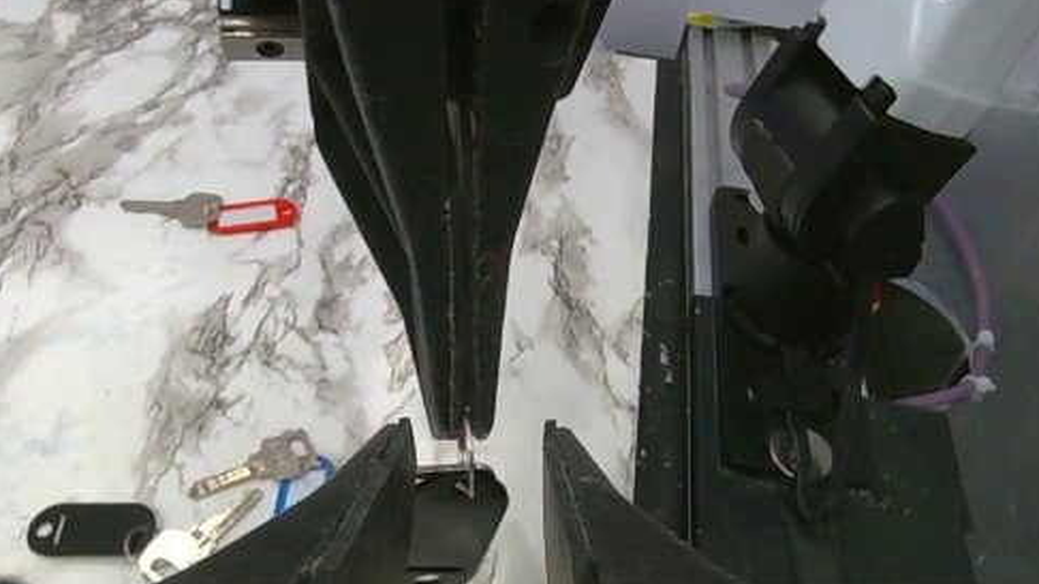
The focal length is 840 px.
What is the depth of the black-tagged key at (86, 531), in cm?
32.7
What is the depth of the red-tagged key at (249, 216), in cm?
43.4
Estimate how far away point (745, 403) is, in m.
0.401
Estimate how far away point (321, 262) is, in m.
0.435
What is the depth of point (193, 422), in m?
0.364
